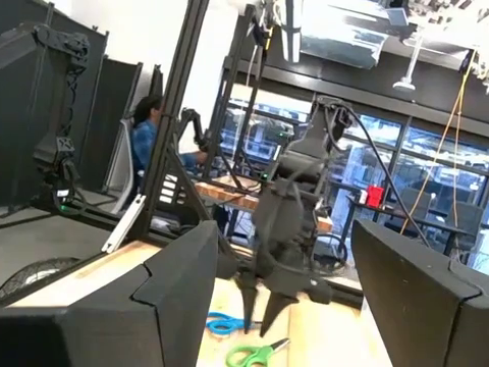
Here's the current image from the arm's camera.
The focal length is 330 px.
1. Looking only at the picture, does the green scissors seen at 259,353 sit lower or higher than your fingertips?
In the picture, the green scissors seen at 259,353 appears lower than the fingertips.
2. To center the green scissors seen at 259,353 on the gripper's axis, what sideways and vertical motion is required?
Go 1.5 cm left and 33.4 cm down.
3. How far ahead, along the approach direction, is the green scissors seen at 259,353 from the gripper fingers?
I'd say 25.5 cm.
